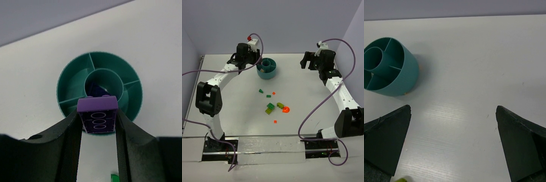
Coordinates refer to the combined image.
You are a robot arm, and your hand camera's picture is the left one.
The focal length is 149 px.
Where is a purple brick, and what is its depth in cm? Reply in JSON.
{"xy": [97, 113], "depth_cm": 12.8}
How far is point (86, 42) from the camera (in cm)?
37.2
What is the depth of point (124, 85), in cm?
27.1
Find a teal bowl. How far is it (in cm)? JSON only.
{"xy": [69, 81], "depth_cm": 30.2}
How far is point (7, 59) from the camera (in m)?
0.33
